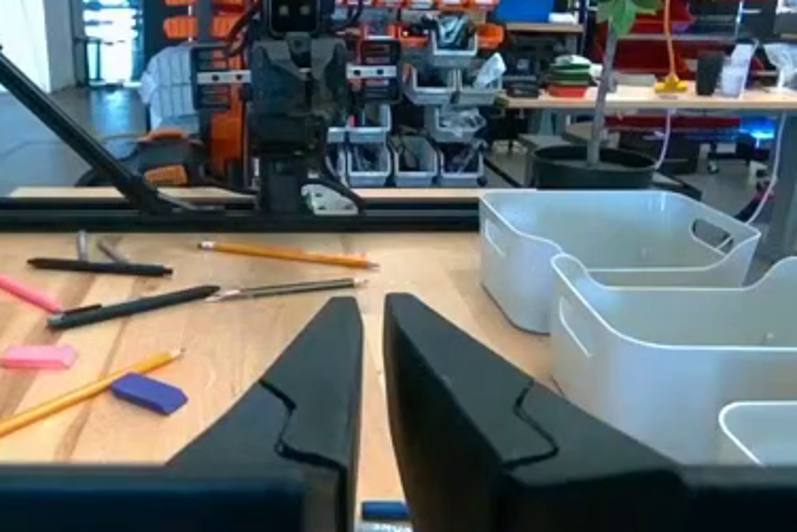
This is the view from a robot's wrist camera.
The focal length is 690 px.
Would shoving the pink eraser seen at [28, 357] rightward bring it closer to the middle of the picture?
yes
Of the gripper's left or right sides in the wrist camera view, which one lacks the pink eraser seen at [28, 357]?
right
